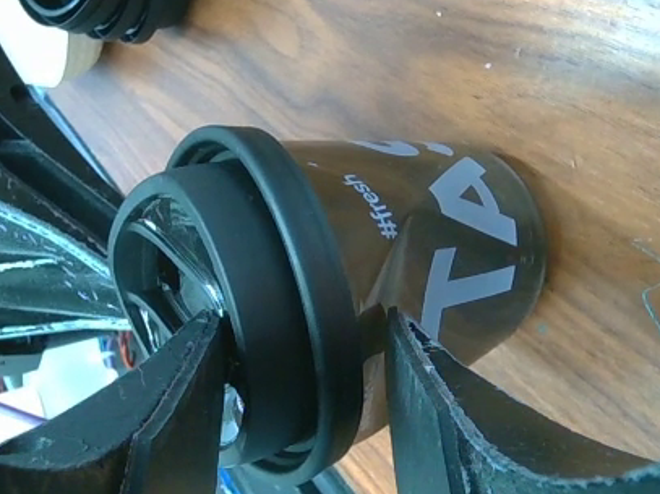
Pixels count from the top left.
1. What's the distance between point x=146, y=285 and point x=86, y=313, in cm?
about 3.4 cm
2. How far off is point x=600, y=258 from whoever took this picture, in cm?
about 18.0 cm
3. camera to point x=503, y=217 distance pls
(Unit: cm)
about 17.8 cm
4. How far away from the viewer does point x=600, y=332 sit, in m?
about 0.184 m
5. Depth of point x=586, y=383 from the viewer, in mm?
about 191 mm
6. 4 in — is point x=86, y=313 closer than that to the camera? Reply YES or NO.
NO
